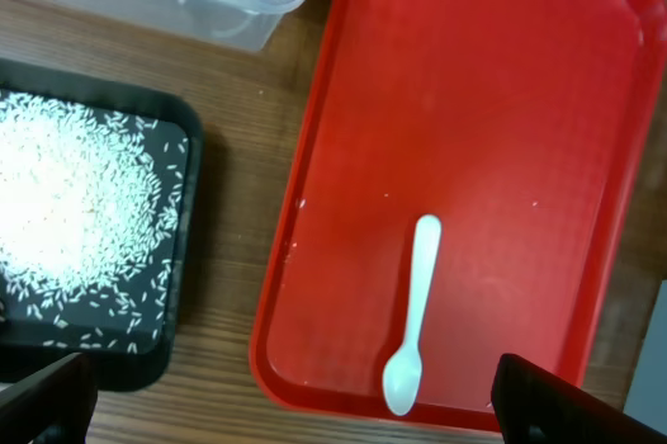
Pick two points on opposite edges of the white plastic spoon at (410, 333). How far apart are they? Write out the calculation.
True span: about 16.4 cm
Opposite edges: (394, 413), (434, 215)
Span in pixels = sqrt((434 - 394)^2 + (413 - 215)^2) = 202 px
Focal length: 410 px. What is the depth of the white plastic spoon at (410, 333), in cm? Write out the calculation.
Depth = focal length * true span / span in pixels = 410 * 16.4 / 202 = 33.3 cm
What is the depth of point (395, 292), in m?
0.333
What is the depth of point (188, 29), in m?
0.284
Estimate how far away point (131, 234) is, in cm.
28.3
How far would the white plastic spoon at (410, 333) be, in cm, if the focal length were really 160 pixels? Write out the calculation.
Depth = focal length * true span / span in pixels = 160 * 16.4 / 202 = 13.0 cm
